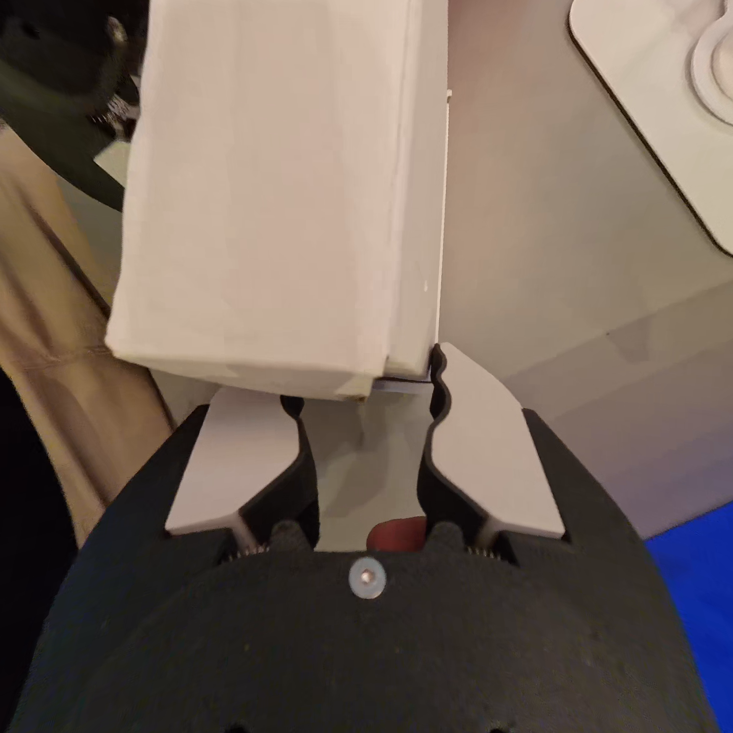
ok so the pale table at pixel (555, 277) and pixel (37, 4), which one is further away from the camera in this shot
pale table at pixel (555, 277)

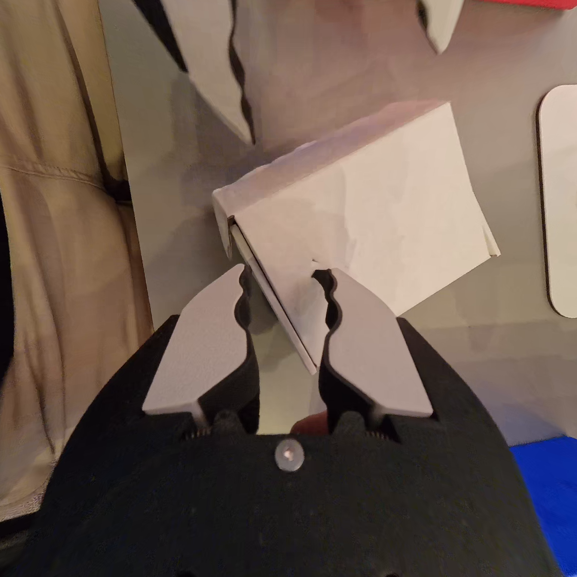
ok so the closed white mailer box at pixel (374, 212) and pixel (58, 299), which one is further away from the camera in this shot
pixel (58, 299)

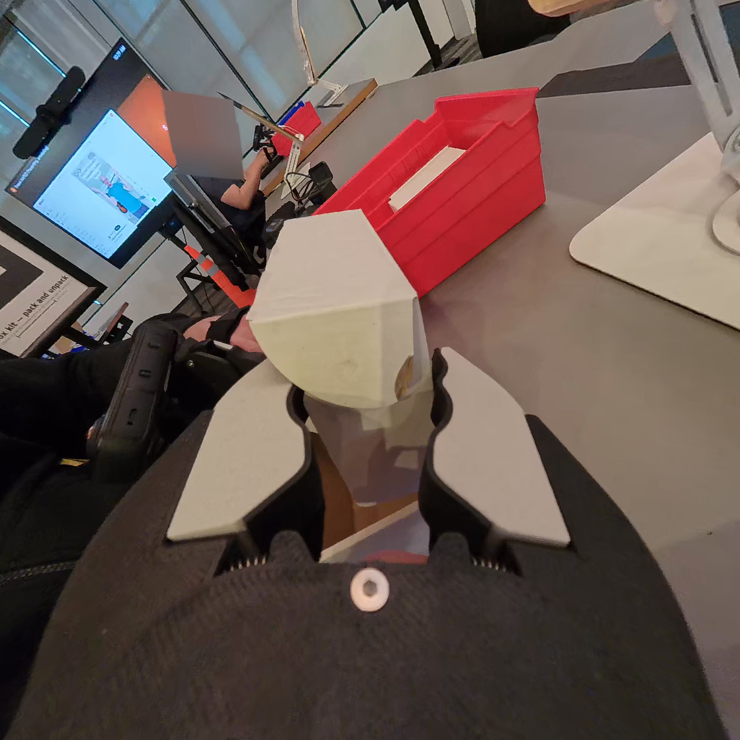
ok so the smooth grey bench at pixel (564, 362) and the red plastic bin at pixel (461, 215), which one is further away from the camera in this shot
red plastic bin

